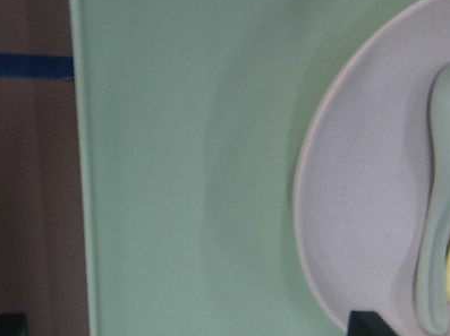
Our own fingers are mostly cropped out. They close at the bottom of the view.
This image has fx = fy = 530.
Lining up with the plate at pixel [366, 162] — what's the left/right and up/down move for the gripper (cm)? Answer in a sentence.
Go 9.9 cm right and 3.3 cm up.
